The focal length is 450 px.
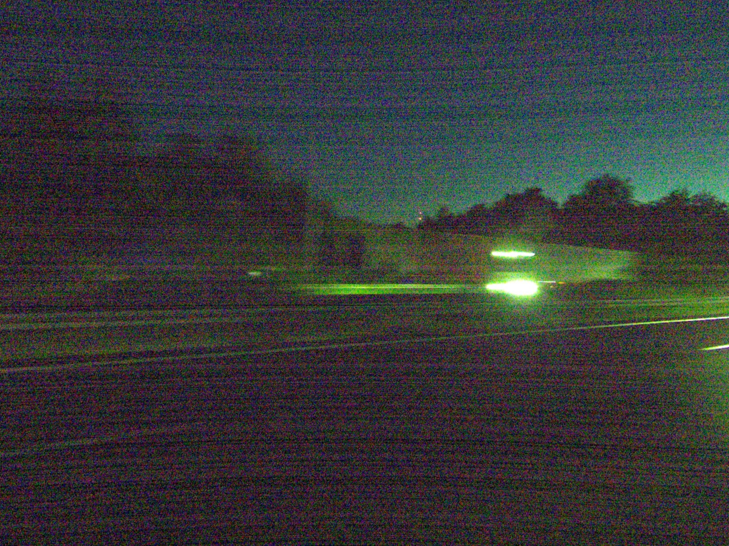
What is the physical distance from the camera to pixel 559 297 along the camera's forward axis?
1860 centimetres

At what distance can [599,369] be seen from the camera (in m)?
7.64

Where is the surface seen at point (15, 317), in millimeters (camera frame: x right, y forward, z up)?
(-6631, 8305, -817)

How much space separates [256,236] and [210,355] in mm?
27738

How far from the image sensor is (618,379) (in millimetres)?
6954

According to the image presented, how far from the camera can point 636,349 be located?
10002mm

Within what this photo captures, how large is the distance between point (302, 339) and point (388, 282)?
26035 millimetres

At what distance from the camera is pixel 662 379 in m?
7.04

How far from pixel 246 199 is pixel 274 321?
92.6ft

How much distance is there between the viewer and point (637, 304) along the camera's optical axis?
19553 mm

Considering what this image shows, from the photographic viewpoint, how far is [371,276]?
41.5 metres

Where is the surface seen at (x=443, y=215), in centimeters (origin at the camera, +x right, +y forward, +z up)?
(1267, 7336, 900)

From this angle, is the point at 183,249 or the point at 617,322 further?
the point at 183,249

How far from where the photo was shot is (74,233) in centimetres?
2850

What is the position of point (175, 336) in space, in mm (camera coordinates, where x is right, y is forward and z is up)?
(-3961, 9244, -1270)

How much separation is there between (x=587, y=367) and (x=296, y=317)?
6.58m

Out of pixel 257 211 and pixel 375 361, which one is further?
pixel 257 211

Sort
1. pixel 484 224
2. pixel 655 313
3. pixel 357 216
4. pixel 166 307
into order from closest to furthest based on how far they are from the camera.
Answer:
pixel 166 307
pixel 655 313
pixel 357 216
pixel 484 224

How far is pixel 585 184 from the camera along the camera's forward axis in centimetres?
7294

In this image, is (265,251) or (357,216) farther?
(357,216)

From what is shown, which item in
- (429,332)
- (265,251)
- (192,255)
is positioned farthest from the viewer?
(265,251)

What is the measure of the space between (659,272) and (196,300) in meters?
21.9

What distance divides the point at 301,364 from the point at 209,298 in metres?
3.92
